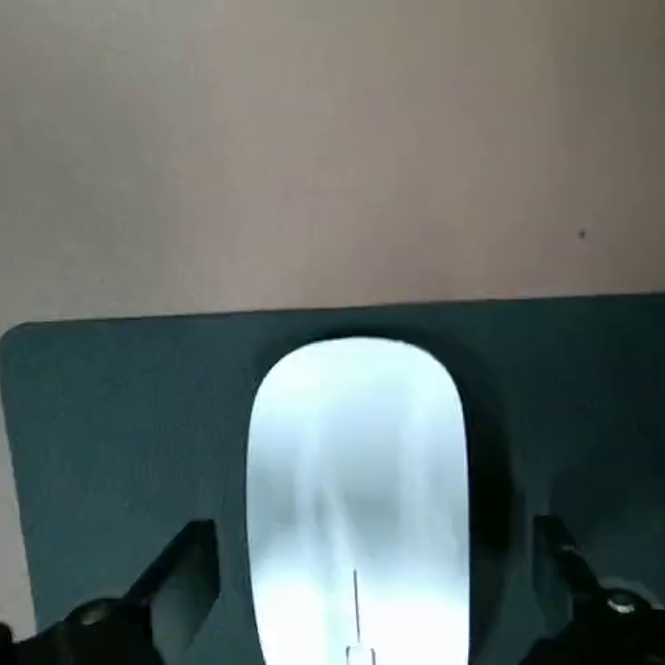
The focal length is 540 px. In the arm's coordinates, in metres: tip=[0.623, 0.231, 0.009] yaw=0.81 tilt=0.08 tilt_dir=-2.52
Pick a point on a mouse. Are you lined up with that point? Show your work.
Mouse: pixel (356, 471)
Where the gripper would land: (379, 522)
Offset right in the picture ≈ -0.004 m
Offset up in the picture ≈ 0.021 m
Picture right, in the arm's axes = (cos(yaw), sin(yaw)) = (cos(0.81), sin(0.81)) = (0.689, 0.724)
Picture up, in the arm's axes = (-sin(yaw), cos(yaw)) = (-0.724, 0.689)
Move = offset right × picture right + offset up × picture up = -0.004 × (0.689, 0.724) + 0.021 × (-0.724, 0.689) = (-0.018, 0.012) m
Target = tip + move = (0.623, 0.231) + (-0.018, 0.012) = (0.605, 0.243) m
Length of the move = √((-0.018)² + 0.012²) = 0.022 m
Lined up (within 0.02 m)? 0.022 ≥ 0.02, so no
